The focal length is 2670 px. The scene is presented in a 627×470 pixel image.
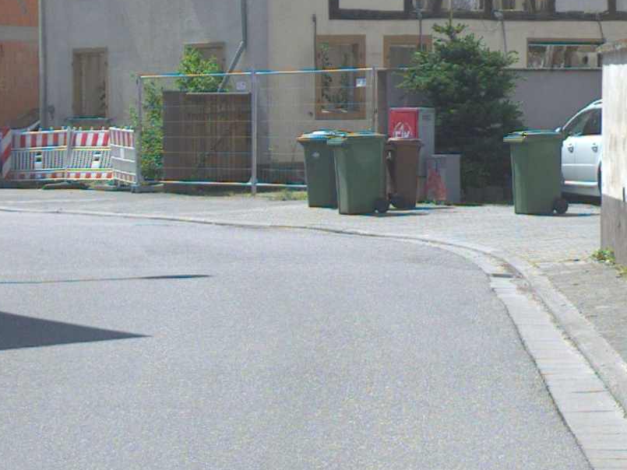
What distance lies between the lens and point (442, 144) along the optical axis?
1499 inches

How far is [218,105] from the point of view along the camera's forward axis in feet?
148

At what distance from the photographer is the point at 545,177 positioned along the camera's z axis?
34536mm

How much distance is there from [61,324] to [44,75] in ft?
128

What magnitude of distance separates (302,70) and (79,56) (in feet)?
24.9

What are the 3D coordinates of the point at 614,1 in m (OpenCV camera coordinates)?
(5.59, -4.31, 49.35)

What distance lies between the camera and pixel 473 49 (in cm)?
3879

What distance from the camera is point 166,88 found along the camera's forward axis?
1791 inches

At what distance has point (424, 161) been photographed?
37.0 m

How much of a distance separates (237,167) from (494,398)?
32128 millimetres

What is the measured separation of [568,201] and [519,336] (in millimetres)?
17743

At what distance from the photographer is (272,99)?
4581cm

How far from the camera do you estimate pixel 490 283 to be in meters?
21.4

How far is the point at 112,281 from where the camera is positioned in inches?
848

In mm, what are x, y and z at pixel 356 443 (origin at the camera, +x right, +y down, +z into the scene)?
(186, 905, 11676)

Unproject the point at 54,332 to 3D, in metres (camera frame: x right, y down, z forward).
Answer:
(-1.67, 0.62, 17.30)

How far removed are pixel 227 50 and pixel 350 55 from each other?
2724 millimetres
